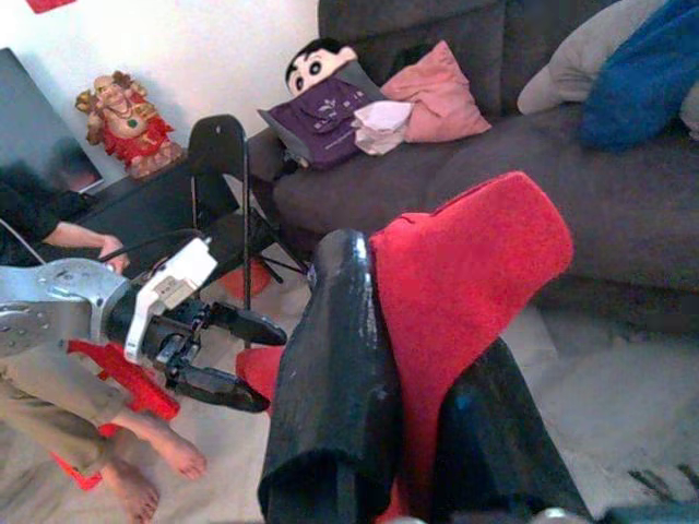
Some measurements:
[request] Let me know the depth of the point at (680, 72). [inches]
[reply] The camera is 23.9 inches from the point at (680, 72).
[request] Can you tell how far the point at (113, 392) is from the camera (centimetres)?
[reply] It's 95.1 centimetres away.
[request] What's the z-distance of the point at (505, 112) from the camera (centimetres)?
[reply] It's about 97.3 centimetres away.
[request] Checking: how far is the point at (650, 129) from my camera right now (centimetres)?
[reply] Close to 65.2 centimetres.
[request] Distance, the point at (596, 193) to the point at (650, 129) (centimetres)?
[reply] Approximately 11.8 centimetres.
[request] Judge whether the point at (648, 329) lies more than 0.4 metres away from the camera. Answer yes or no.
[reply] yes
